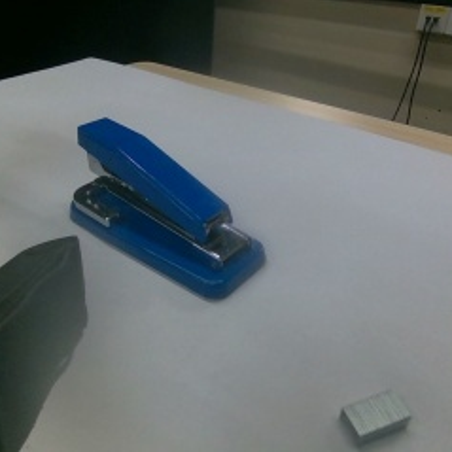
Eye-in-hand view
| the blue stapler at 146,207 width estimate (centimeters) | 5.7 |
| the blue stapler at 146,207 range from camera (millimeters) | 246 |
